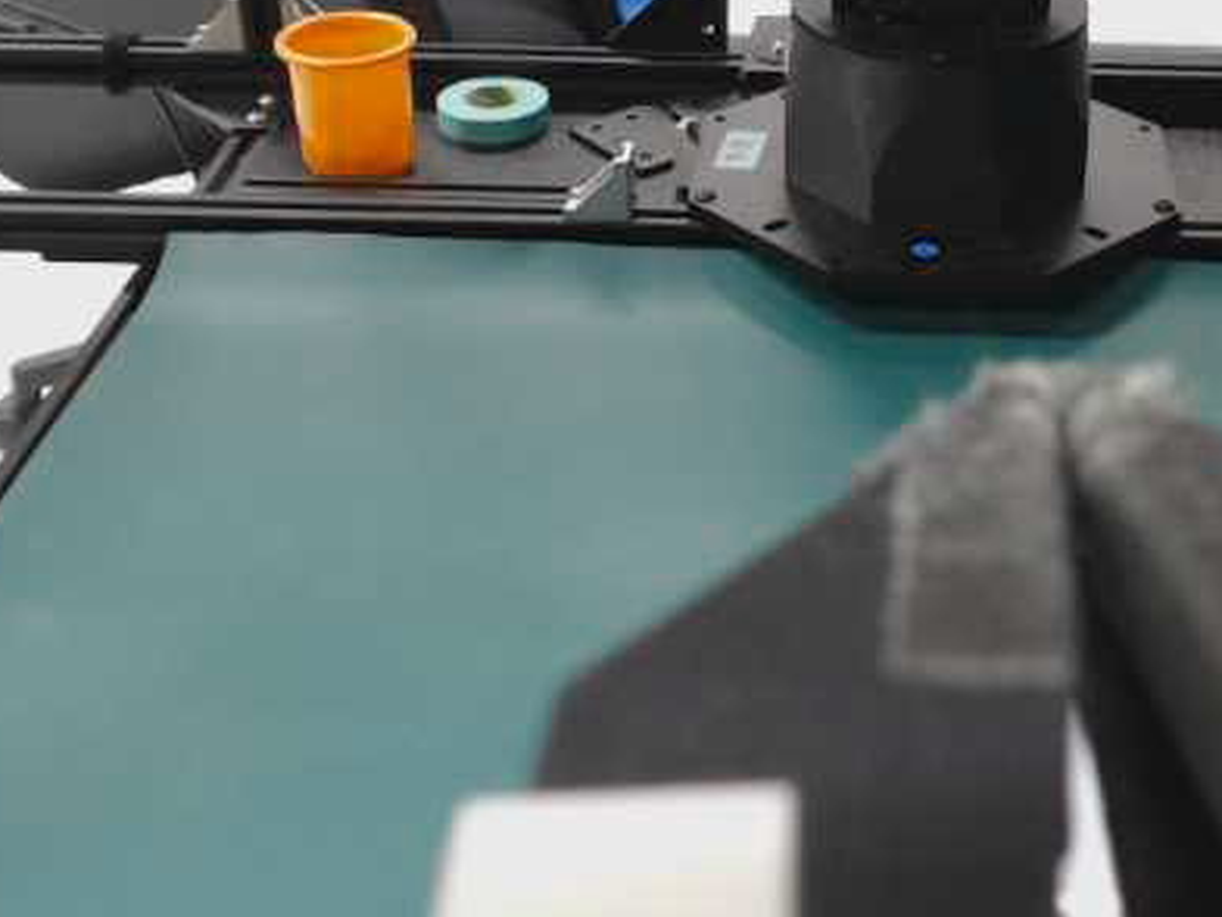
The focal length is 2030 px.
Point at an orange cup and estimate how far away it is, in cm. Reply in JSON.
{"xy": [350, 92], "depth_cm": 85.6}
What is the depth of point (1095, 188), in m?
0.828
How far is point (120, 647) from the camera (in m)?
0.596
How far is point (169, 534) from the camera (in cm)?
64.5
